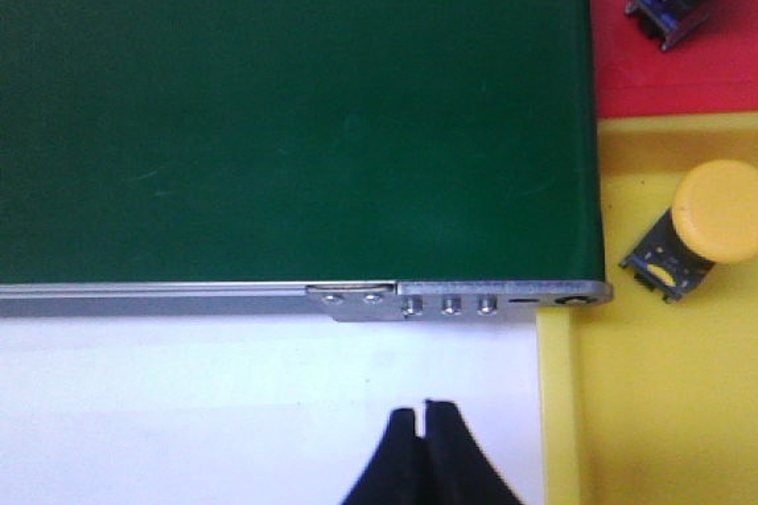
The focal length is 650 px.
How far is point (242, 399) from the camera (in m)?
0.30
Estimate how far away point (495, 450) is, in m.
0.29
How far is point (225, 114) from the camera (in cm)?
25.3
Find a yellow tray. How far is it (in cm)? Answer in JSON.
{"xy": [693, 413], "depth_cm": 28.9}
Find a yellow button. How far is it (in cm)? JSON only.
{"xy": [726, 205], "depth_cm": 23.0}
